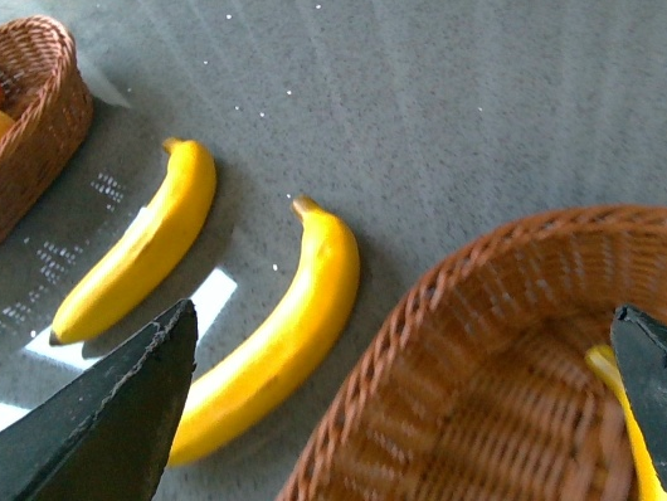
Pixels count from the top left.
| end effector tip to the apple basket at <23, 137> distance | 42.6 centimeters. |
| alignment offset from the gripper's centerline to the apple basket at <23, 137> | Left 28.8 centimeters, then down 8.6 centimeters. |
